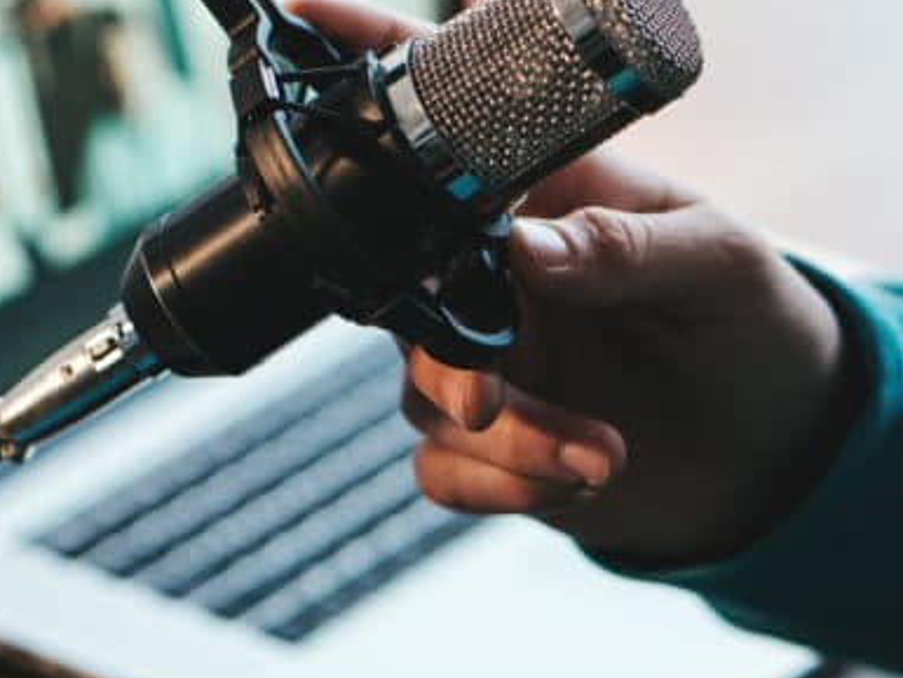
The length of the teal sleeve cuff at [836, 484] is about 9.9 centimeters.
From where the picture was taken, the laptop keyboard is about 129.7 centimeters away.
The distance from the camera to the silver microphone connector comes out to 99.0 centimeters.
